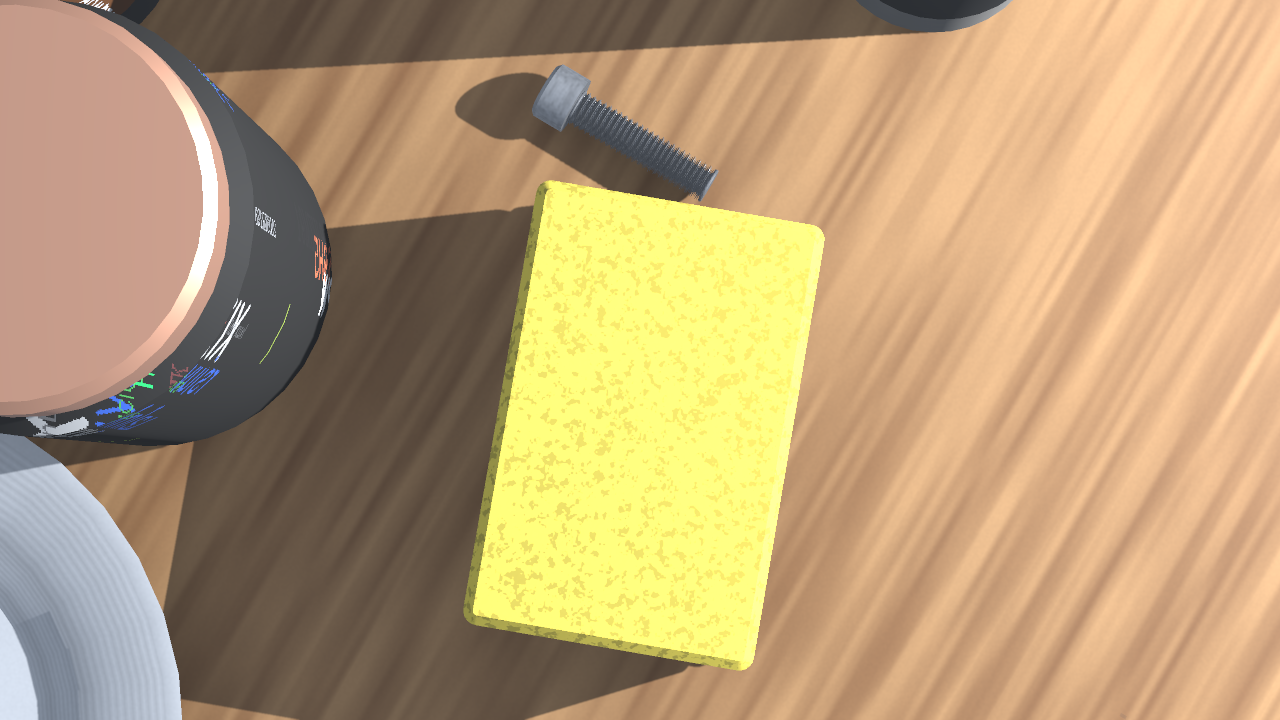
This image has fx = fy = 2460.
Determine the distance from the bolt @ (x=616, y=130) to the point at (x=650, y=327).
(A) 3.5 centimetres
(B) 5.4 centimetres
B
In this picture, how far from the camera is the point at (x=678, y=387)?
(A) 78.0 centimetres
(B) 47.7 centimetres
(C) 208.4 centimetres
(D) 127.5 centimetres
B
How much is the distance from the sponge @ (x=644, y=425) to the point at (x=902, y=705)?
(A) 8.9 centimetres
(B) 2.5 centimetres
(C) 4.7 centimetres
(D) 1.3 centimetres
A
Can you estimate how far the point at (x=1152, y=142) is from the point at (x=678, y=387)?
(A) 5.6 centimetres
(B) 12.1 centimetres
B
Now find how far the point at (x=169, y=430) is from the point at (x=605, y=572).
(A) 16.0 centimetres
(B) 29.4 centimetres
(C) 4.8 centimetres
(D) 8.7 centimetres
D
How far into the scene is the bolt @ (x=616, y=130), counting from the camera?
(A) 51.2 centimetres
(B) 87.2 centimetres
A
